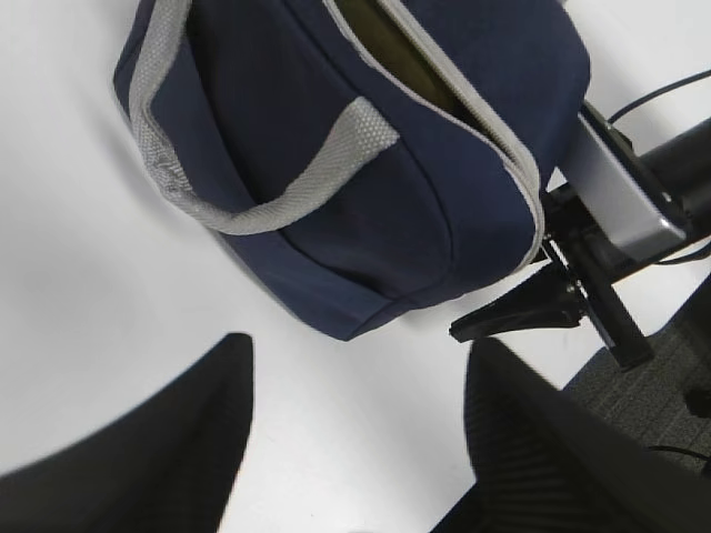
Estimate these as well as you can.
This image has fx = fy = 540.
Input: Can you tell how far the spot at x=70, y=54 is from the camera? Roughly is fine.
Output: About 38 cm
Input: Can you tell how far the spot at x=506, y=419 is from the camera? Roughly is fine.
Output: About 10 cm
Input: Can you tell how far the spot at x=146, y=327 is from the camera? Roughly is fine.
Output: About 34 cm
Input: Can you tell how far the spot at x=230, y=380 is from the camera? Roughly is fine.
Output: About 10 cm
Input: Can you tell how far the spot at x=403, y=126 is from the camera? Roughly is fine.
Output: About 18 cm
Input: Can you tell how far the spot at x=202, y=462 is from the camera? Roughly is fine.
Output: About 8 cm
